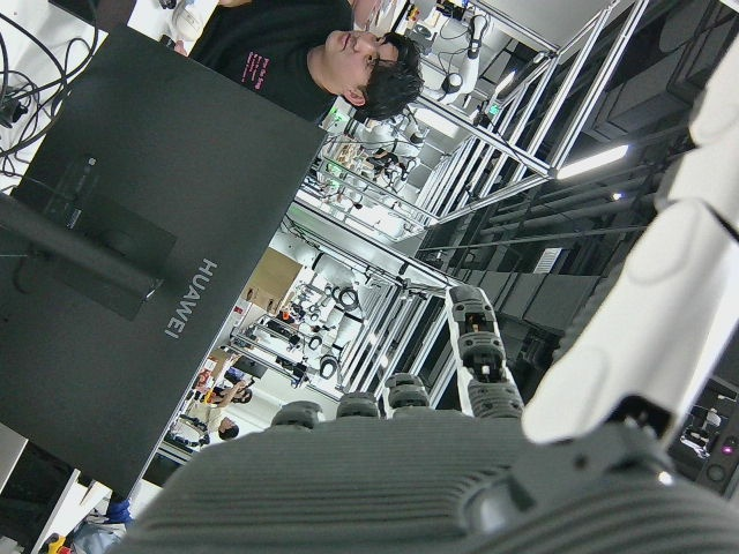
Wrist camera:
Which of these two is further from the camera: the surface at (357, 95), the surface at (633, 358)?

the surface at (357, 95)

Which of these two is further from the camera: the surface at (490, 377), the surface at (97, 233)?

the surface at (97, 233)

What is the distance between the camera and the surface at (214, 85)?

68.2 centimeters

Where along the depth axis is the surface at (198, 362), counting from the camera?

67.2 centimeters

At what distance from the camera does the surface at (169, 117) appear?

68.0 centimeters

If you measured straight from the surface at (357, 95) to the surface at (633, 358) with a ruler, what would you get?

143.1 centimeters

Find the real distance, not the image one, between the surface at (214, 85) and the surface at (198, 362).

35.2 centimeters

